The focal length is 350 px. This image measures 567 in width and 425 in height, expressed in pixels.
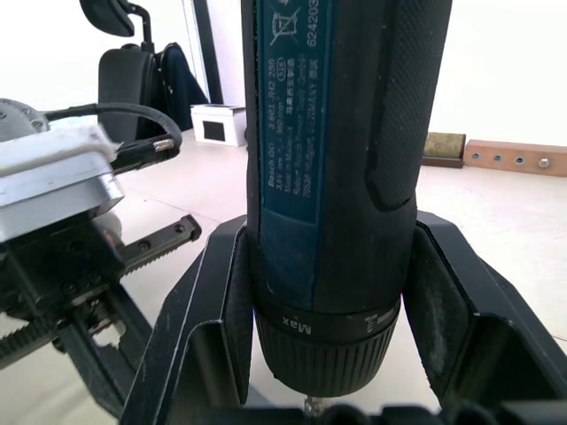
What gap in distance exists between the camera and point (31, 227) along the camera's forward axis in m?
0.091

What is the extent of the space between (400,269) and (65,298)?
11.4cm

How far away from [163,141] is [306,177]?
0.086m

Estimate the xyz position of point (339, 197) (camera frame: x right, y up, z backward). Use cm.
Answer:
(1.0, 0.2, -6.1)

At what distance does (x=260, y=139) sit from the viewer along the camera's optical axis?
2.51 inches

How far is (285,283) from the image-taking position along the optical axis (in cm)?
7.2

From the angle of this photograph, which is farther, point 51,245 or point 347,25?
point 51,245

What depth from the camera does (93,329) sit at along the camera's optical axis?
0.139 metres

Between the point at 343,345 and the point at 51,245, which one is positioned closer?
the point at 343,345

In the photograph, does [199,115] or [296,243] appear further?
[199,115]

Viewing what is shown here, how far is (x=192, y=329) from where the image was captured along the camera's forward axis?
58 millimetres

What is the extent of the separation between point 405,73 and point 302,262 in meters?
0.038

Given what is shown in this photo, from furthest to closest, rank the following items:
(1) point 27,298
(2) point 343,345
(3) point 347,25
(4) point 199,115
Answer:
(4) point 199,115
(1) point 27,298
(2) point 343,345
(3) point 347,25

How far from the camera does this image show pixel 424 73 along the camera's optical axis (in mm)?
58

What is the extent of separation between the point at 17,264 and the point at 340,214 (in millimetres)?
111

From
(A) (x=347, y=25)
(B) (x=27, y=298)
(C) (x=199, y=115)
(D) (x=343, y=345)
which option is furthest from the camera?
(C) (x=199, y=115)

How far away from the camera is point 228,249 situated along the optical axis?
0.244 ft

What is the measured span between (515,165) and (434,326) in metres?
0.535

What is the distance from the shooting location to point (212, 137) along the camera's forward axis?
0.766 meters

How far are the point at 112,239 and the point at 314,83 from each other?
11.9 cm

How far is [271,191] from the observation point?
0.216ft

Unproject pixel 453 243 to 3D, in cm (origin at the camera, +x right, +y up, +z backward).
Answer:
(3.5, -0.7, -7.1)

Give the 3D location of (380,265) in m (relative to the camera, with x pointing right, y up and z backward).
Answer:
(0.019, -0.011, -0.069)
